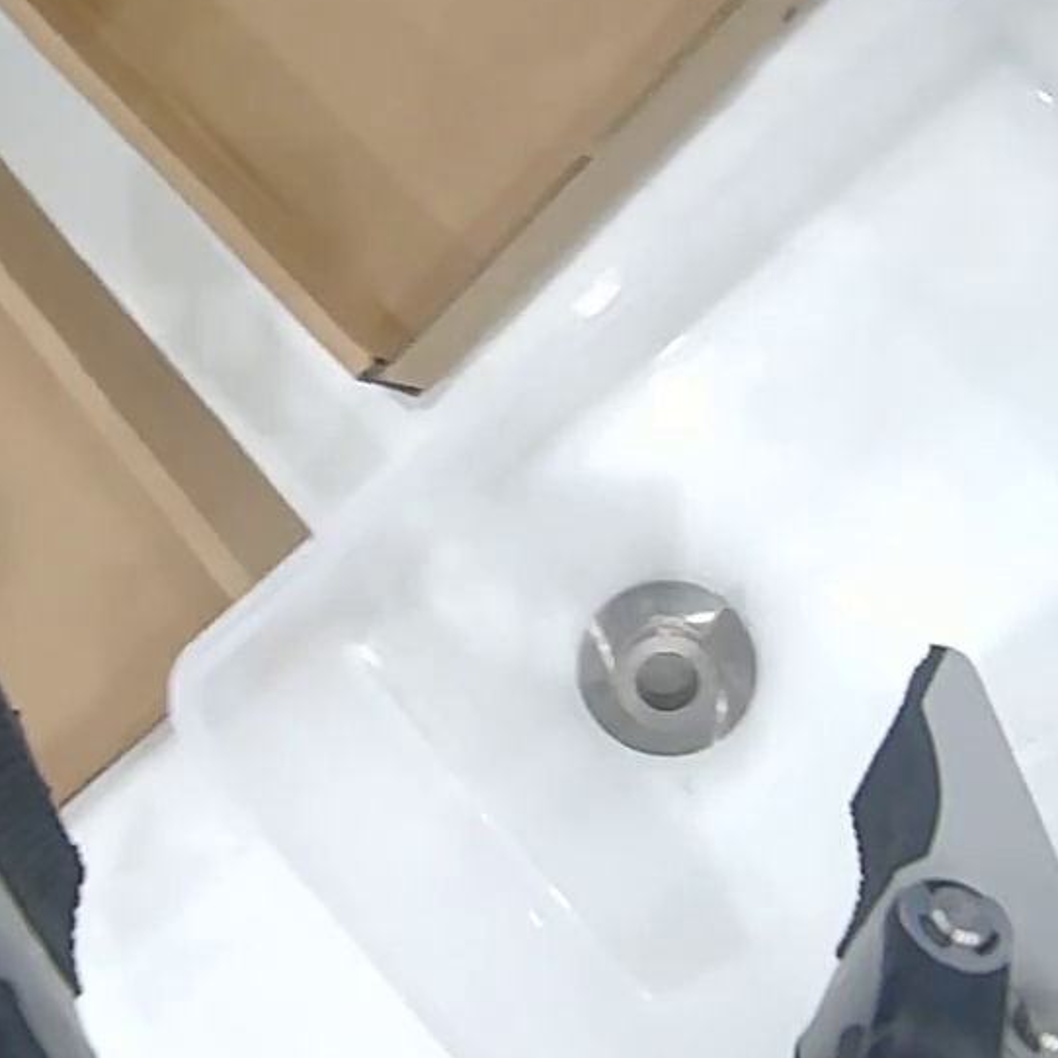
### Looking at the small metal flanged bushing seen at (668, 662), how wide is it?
54mm.

